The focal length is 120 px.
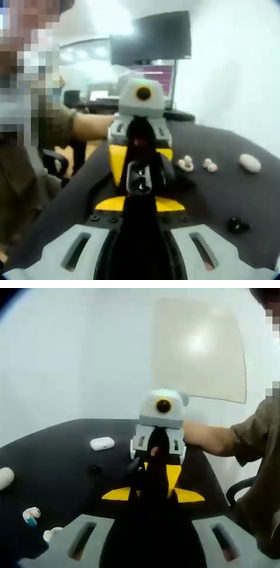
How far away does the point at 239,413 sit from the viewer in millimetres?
573

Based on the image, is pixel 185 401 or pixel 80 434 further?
pixel 80 434

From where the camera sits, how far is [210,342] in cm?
51.6

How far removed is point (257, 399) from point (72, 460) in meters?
0.98

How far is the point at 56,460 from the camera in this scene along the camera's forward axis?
0.708ft

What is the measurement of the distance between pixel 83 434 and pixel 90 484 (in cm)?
28.1

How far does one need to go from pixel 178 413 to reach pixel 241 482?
40.1 cm

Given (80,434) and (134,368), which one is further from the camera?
(134,368)

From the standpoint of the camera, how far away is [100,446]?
273 millimetres

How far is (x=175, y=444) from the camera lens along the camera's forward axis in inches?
7.25

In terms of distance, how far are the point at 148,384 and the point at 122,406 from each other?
0.20 m

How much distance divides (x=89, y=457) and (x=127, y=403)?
19.66 inches

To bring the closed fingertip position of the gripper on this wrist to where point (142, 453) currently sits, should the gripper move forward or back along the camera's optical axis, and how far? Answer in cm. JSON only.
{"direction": "forward", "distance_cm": 5.0}

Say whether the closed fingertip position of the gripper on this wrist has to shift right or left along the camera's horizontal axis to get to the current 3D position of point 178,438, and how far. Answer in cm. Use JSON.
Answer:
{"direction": "right", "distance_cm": 5.2}

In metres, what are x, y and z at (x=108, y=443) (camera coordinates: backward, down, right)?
(-0.286, 0.036, -0.074)

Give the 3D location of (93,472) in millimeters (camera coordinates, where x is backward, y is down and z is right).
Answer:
(-189, 73, -81)

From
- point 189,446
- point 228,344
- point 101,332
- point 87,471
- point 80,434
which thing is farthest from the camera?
point 101,332

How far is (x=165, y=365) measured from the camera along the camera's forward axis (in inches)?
24.14

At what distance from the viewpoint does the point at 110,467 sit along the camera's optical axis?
20.4cm

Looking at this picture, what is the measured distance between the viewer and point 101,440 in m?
0.29

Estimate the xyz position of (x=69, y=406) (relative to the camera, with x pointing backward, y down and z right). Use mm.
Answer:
(-671, -133, -444)

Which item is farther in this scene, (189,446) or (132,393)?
(132,393)

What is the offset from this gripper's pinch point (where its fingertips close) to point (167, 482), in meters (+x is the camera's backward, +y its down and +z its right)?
(-0.007, 0.008, 0.019)

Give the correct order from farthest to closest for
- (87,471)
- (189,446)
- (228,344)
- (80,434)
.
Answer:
(228,344)
(80,434)
(189,446)
(87,471)

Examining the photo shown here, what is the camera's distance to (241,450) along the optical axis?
258 millimetres

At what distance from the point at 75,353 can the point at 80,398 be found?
1.028 feet

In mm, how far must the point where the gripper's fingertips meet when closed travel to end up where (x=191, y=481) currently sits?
80
